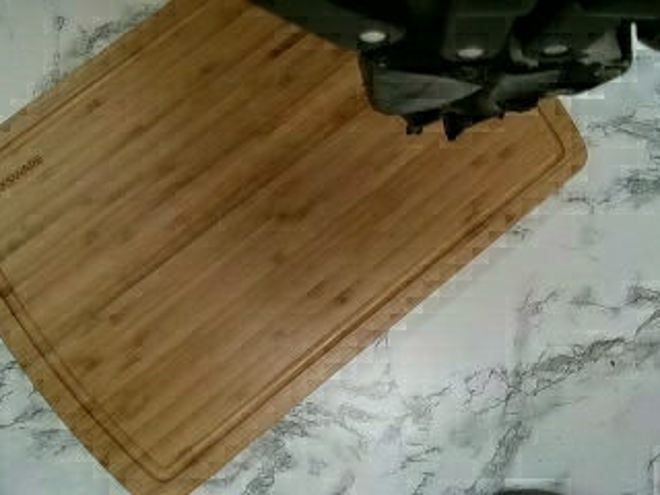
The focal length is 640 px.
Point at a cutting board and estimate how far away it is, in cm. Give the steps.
Location: (219, 248)
Endpoints: (123, 35), (373, 337)
Apparent size = √((373 - 123)² + (337 - 35)²) = 392 px
True size ≈ 29.3 cm
Depth = focal length × true size / apparent size = 640 × 29.3 / 392 = 47.8 cm
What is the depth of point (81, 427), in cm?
43.6
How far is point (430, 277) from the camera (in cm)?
44.7
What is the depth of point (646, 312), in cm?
46.2
